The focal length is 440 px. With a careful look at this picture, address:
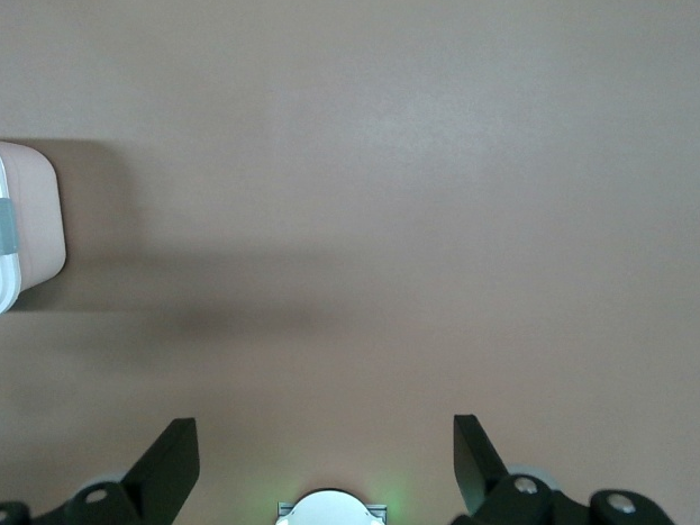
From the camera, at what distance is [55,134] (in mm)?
630

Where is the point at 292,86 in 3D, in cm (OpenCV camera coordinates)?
(-8.1, -24.9, 61.4)

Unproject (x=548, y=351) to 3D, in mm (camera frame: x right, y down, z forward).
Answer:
(317, 141, 684)

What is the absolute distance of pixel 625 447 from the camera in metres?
0.714

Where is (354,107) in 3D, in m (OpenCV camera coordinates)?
(0.006, -0.220, 0.618)

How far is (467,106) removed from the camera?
0.616m

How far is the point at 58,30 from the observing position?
0.603 m

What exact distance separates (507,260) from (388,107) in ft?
0.943

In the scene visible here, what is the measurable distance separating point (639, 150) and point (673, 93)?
0.086 metres

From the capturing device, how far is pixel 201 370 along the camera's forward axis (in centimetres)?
69.8

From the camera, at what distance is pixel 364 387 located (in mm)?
699

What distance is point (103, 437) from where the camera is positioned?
72.4 centimetres

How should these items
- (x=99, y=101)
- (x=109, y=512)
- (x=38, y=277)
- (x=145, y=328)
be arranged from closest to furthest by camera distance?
1. (x=109, y=512)
2. (x=38, y=277)
3. (x=99, y=101)
4. (x=145, y=328)

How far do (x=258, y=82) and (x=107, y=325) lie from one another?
44.1cm

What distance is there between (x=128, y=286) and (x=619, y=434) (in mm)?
831

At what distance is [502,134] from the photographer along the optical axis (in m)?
0.622

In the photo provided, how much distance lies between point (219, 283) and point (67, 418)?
0.354 metres

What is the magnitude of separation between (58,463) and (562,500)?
0.880 metres

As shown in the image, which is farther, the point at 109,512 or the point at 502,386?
the point at 502,386

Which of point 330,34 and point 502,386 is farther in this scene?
point 502,386

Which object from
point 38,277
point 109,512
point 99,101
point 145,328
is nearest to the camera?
point 109,512

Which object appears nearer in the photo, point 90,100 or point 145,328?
point 90,100

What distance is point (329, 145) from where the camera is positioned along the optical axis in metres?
0.628
